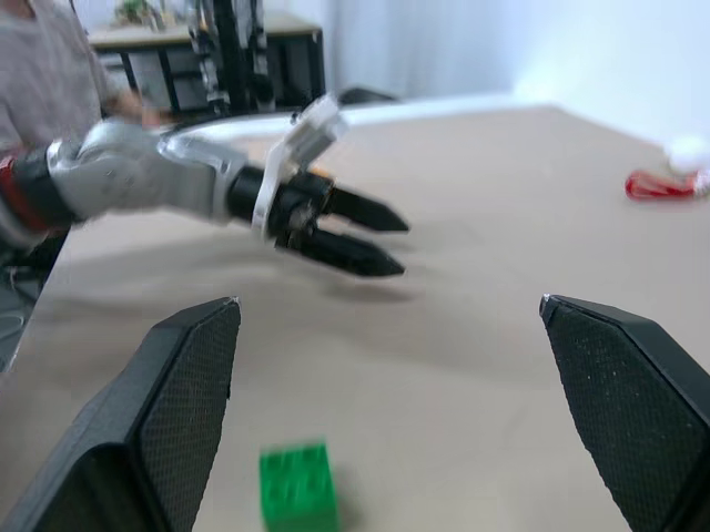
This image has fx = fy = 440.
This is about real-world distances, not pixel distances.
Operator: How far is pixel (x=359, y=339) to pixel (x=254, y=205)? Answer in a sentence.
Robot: The real-world distance between pixel (x=359, y=339) and pixel (x=254, y=205) is approximately 12.5 cm.
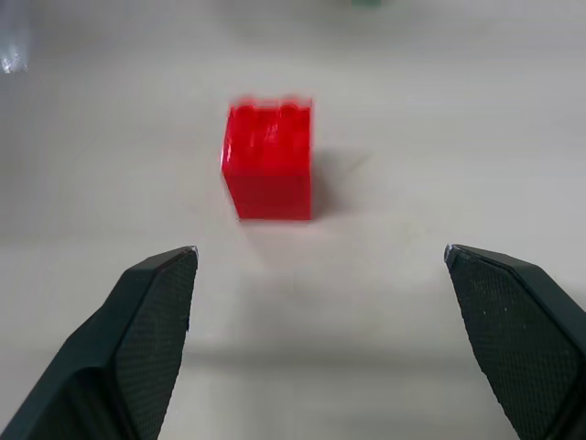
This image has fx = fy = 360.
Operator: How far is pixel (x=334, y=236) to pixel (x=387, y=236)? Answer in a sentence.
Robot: The real-world distance between pixel (x=334, y=236) and pixel (x=387, y=236) is approximately 2.1 cm.
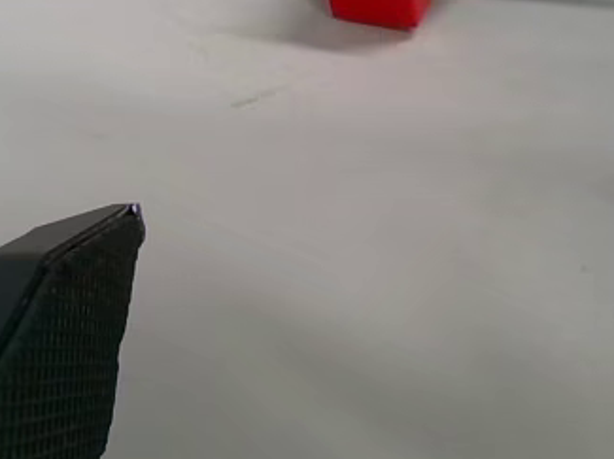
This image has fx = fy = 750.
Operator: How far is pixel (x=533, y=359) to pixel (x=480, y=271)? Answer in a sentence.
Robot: The real-world distance between pixel (x=533, y=359) and pixel (x=480, y=271) is approximately 2.5 cm.
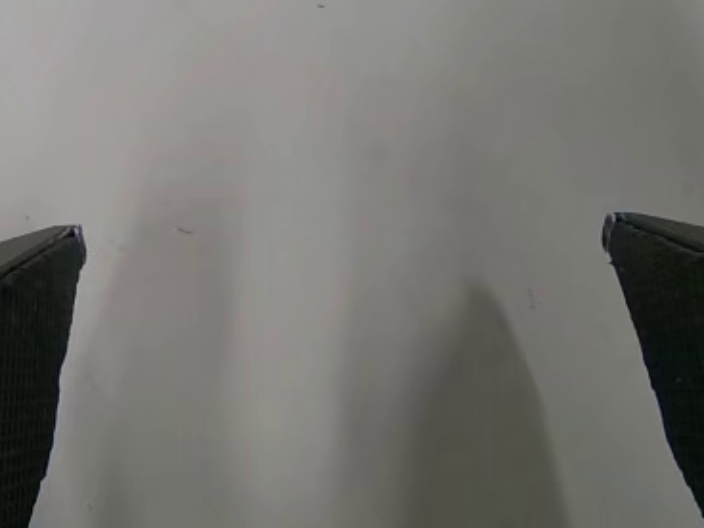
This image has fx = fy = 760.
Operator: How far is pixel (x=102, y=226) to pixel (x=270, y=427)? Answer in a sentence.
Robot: The real-world distance between pixel (x=102, y=226) and pixel (x=270, y=427) is approximately 4.2 cm.
